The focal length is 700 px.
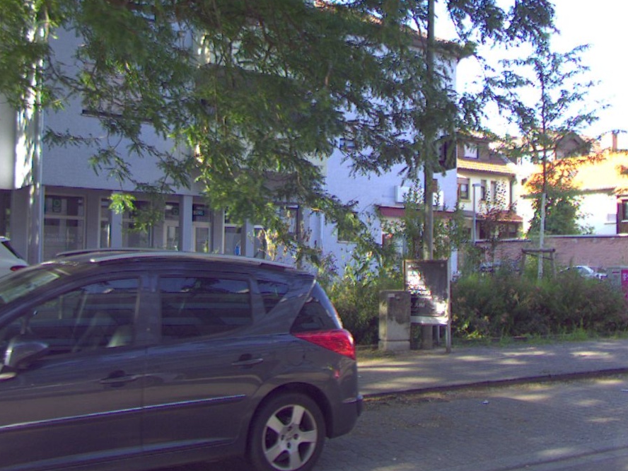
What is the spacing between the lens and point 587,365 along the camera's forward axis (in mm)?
9582

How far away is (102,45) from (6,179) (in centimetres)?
1664

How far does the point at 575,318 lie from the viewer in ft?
42.1

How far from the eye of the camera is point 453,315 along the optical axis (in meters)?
11.3

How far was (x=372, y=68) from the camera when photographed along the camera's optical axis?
246 inches

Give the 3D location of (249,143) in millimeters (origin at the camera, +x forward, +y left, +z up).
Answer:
(6262, 585, 801)

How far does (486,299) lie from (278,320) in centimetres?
771

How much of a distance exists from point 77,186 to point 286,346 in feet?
47.8

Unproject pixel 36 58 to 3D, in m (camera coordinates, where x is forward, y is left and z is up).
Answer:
(6.06, 2.51, 1.53)

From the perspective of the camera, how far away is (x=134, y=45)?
4.09 metres

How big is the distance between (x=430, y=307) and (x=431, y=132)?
4.72 metres

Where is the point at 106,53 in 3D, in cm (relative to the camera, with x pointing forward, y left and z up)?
(388, 119, 100)

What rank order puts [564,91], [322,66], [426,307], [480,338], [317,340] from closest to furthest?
[317,340], [322,66], [426,307], [480,338], [564,91]

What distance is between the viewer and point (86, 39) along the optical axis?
3.85 meters

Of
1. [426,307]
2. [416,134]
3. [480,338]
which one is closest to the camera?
[416,134]

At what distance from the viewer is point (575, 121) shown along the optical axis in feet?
51.2

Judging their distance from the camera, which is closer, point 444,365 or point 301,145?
point 301,145

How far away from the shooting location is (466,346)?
34.9ft

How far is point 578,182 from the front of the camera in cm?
4200

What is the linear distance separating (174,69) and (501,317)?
259 inches

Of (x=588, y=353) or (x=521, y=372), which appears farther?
(x=588, y=353)

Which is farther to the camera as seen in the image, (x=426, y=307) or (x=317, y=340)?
(x=426, y=307)

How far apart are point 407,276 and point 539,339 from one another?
282 centimetres
